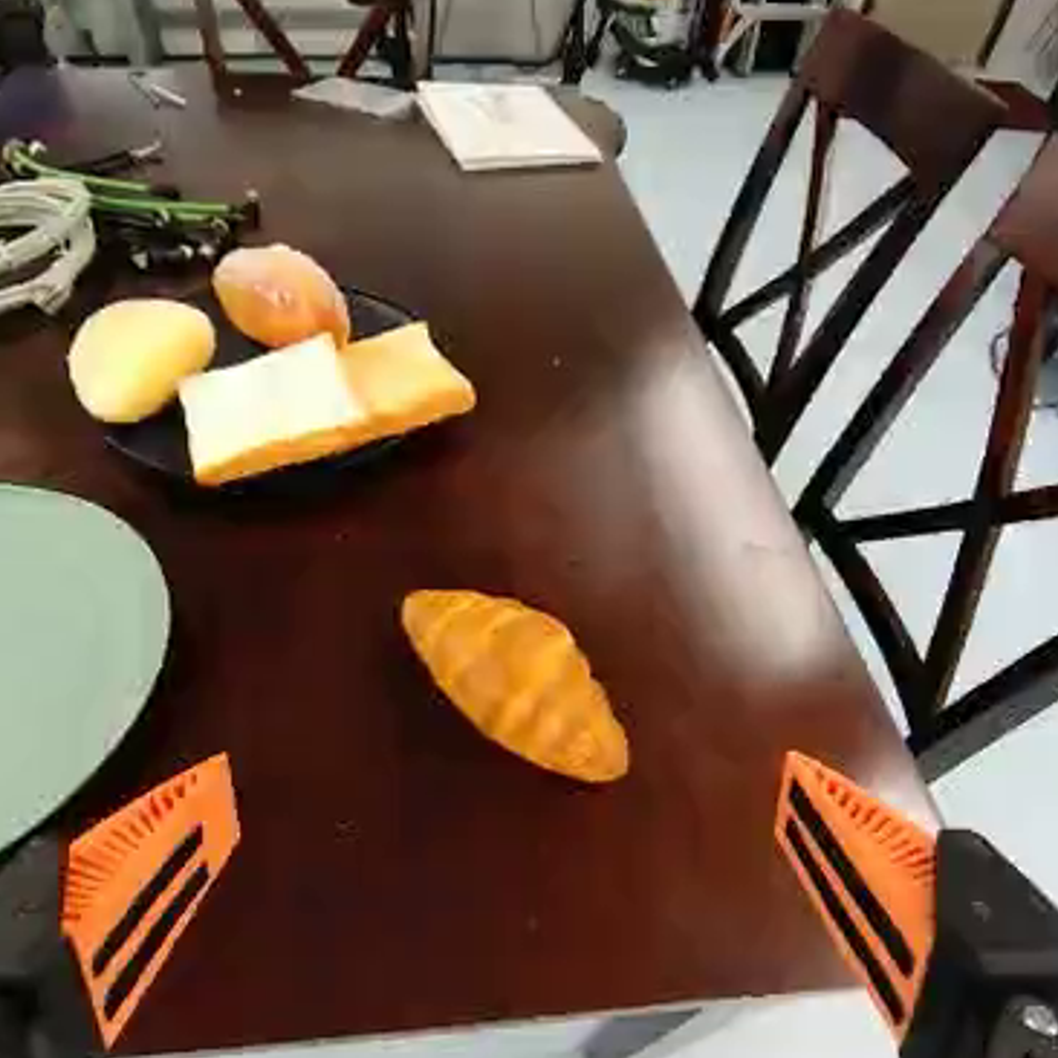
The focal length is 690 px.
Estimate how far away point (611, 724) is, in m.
0.322
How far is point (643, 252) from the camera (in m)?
0.676
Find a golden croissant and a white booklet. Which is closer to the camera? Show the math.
Golden croissant: pixel (504, 660), depth: about 32.6 cm
White booklet: pixel (489, 125), depth: about 82.9 cm
Compare the depths: 32.6 < 82.9
Closer to the camera: golden croissant
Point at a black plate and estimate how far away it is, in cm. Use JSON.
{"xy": [157, 443], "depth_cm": 45.8}
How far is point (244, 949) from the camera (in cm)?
28.0
